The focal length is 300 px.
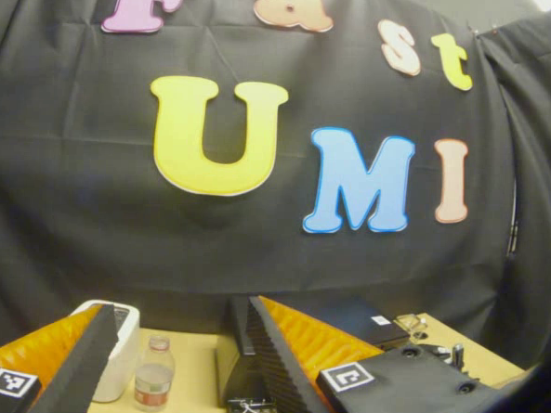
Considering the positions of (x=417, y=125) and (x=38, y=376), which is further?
(x=417, y=125)

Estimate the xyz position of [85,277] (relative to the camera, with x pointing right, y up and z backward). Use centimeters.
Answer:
(-47.9, -23.4, -65.0)

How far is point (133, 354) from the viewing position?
0.498 meters

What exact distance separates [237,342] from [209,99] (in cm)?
64.5

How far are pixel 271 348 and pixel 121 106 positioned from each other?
0.745 m

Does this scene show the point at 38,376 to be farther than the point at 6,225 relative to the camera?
No

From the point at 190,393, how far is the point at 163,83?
854mm

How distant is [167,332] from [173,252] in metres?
0.278

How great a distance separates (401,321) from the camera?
816 millimetres

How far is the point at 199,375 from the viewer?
0.572 meters

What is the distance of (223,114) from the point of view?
726 millimetres

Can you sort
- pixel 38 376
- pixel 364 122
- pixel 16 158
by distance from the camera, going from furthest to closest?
pixel 364 122
pixel 16 158
pixel 38 376

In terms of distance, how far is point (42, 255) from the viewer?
0.606 meters

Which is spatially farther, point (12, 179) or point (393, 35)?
point (393, 35)

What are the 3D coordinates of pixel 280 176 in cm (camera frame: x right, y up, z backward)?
(1.3, 8.6, -77.5)

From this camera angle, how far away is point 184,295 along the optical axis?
73.1 centimetres

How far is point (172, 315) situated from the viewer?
0.732 metres

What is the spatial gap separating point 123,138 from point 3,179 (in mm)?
364

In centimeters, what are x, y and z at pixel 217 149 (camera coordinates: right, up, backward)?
(-14.2, 16.2, -72.5)

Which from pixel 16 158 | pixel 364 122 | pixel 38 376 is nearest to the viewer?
pixel 38 376

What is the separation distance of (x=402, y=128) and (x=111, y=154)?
0.882m

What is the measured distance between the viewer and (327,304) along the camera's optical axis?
26.19 inches

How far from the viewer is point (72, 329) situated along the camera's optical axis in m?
0.099
